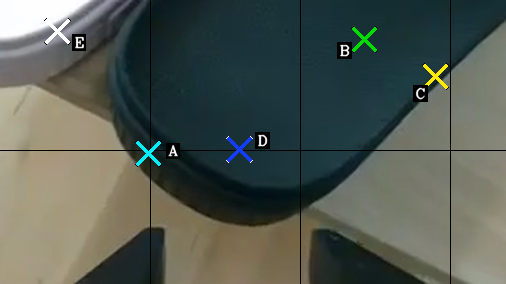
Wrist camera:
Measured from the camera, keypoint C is 159 mm away.
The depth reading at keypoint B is 159 mm.
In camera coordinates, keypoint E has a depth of 144 mm.
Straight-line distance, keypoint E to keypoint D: 58 mm.
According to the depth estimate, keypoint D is 141 mm from the camera.
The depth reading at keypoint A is 140 mm.
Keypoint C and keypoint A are 83 mm apart.
